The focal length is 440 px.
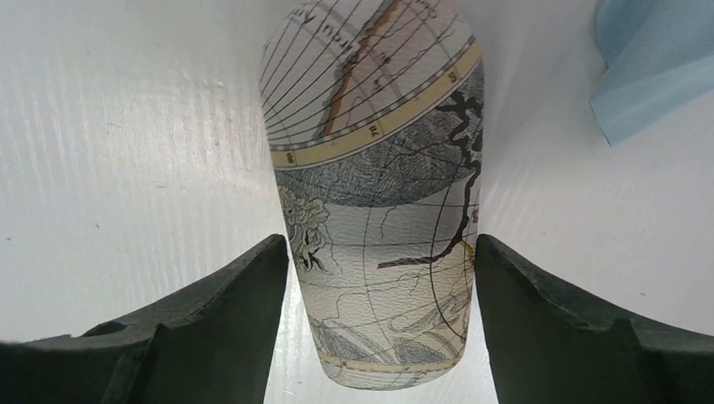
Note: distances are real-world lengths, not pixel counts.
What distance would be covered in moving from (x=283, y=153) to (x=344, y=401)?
7.11 inches

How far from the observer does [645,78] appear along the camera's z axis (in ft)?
0.388

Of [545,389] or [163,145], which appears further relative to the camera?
[163,145]

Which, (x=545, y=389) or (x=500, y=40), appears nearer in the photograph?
(x=545, y=389)

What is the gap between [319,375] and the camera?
234mm

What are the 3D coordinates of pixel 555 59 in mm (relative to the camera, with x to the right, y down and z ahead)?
(63, -46, 134)

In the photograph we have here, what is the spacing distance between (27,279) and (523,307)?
205 mm

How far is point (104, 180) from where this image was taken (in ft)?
0.543

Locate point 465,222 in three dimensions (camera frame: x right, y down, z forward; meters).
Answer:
(0.032, 0.006, 0.126)

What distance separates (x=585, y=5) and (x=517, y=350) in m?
0.102

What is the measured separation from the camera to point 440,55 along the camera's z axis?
0.106 metres

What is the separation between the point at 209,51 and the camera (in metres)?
0.137

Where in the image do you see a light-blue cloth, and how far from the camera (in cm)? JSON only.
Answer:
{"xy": [698, 30], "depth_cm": 10.9}

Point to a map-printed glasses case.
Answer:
(378, 151)

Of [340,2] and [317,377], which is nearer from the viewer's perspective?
[340,2]

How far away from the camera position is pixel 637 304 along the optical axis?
19.9 centimetres

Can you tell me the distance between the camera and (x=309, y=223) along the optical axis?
0.416 ft

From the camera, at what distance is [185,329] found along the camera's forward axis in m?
0.076

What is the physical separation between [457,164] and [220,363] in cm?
7.4
